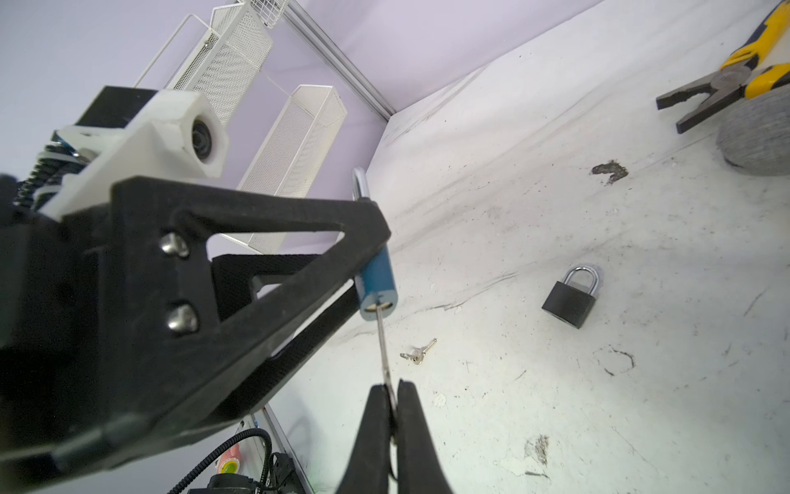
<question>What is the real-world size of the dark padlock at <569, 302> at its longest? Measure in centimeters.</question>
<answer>5.3 cm</answer>
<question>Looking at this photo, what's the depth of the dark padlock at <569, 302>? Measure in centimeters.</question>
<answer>24.0 cm</answer>
